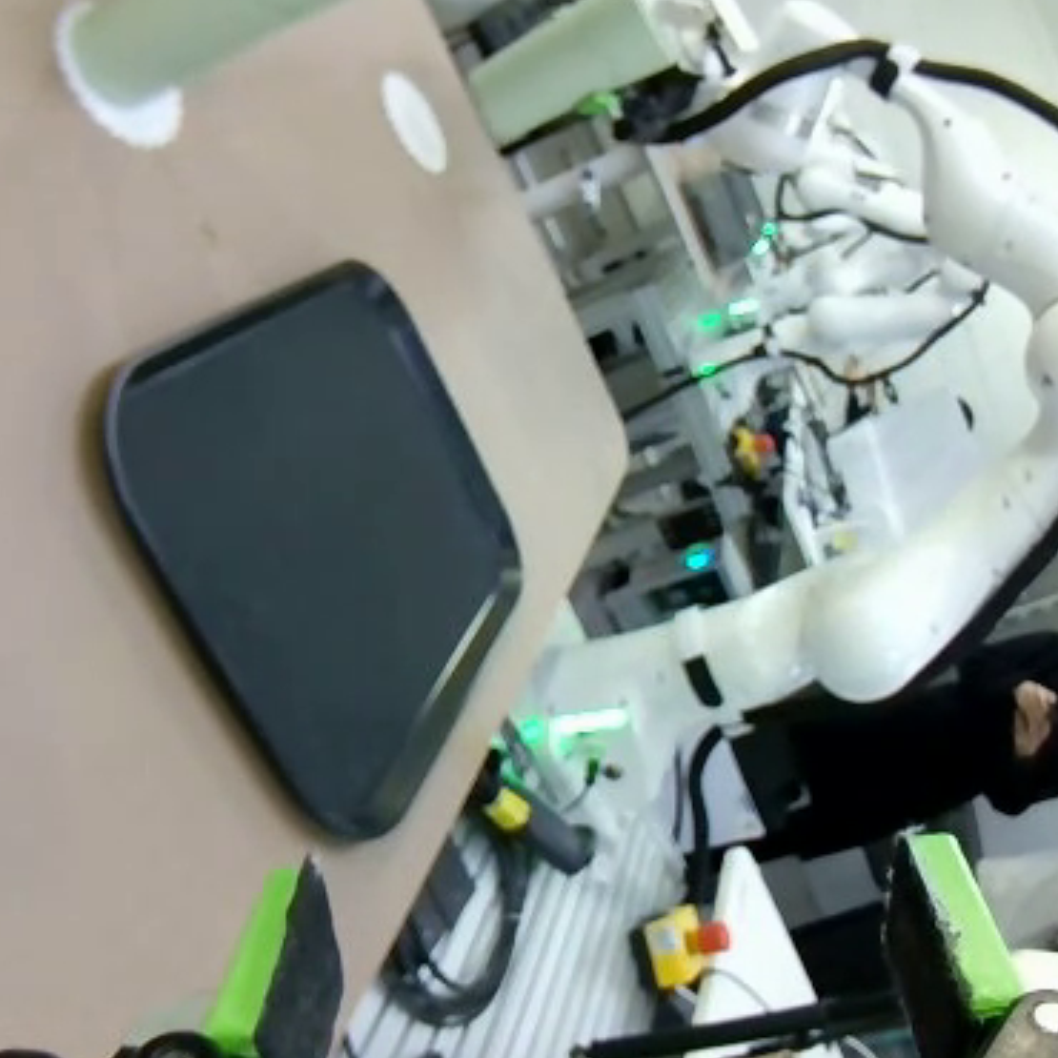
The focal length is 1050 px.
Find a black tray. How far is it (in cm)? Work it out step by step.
Location: (313, 510)
Edges: (218, 324), (437, 751)
Size in pixels = √((437 - 218)² + (751 - 324)²) = 480 px
Real size ≈ 26.4 cm
Distance from the camera = focal length × real size / size in pixels = 1050 × 26.4 / 480 = 57.8 cm
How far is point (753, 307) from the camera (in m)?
2.697
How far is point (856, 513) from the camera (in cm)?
248.7
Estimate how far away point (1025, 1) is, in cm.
415.7
